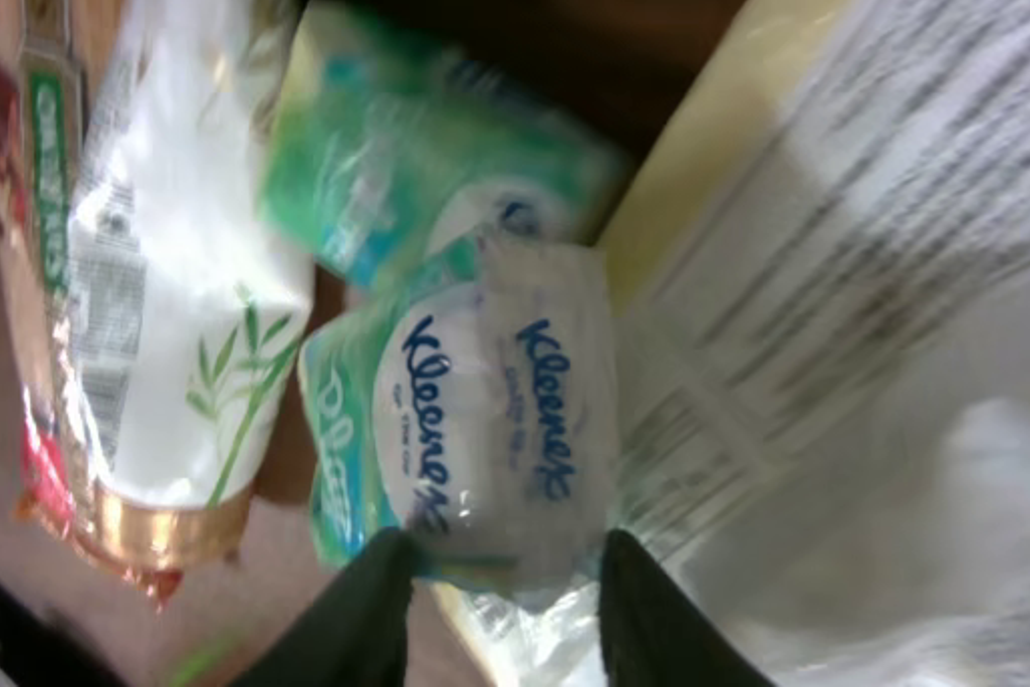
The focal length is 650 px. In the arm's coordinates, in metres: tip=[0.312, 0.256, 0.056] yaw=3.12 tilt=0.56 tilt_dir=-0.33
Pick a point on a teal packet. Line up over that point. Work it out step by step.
Teal packet: at (418, 153)
Going straight down, the gripper lands at: (498, 562)
Error right in the image ~ -0.039 m
Error up in the image ~ 0.056 m
Image right, in the arm's axes = (cos(yaw), sin(yaw)) = (cos(3.12), sin(3.12)) = (-1.000, 0.022)
Image up, in the arm's axes = (-sin(yaw), cos(yaw)) = (-0.022, -1.000)
Move = error right * image right + error up * image up = -0.039 * (-1.000, 0.022) + 0.056 * (-0.022, -1.000) = (0.038, -0.057) m
New position = tip + move = (0.312, 0.256) + (0.038, -0.057) = (0.350, 0.199) m
Distance to move = sqrt(0.038**2 + (-0.057)**2) = 0.069 m
Lined up to begin with (within 0.02 m)? 0.069 >= 0.02, so no
